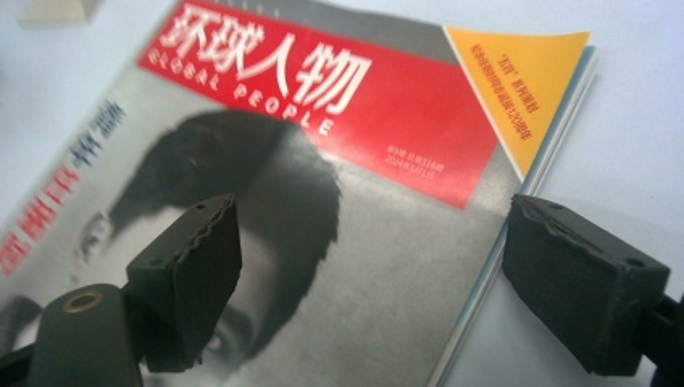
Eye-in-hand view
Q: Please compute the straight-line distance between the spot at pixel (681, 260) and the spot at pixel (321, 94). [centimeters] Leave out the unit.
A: 12.9
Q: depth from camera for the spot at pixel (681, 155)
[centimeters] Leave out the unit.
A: 10.3
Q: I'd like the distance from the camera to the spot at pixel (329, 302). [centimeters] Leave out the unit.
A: 12.0
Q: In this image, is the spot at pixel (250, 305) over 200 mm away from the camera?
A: No
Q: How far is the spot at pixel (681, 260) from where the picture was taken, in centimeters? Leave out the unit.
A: 9.4
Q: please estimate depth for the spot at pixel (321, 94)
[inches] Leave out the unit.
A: 5.9
